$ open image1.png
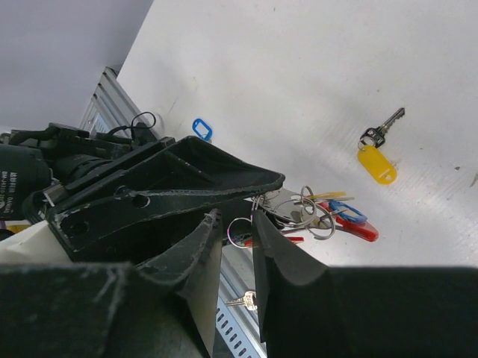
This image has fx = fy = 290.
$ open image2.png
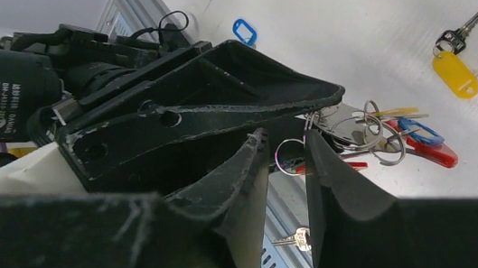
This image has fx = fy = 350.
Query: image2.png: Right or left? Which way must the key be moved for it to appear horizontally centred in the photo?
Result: Left
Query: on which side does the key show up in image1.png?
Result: Right
